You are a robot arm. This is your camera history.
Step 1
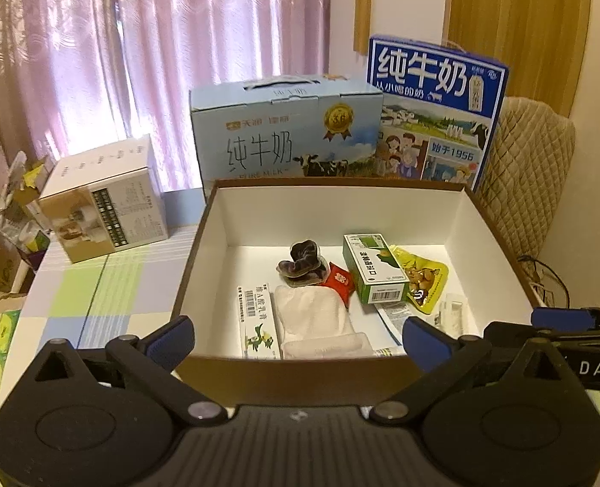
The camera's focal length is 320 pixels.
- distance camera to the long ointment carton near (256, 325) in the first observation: 13.4 inches.
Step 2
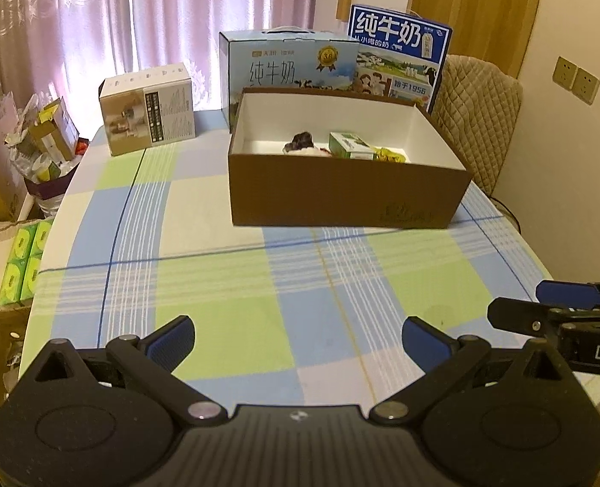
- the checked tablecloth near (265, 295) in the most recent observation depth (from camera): 14.8 inches.
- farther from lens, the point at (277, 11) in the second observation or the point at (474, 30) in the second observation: The point at (277, 11) in the second observation.
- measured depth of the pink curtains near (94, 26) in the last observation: 38.0 inches.
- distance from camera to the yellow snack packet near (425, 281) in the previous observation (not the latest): 15.6 inches.
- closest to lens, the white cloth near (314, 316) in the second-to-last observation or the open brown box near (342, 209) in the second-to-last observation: The white cloth.
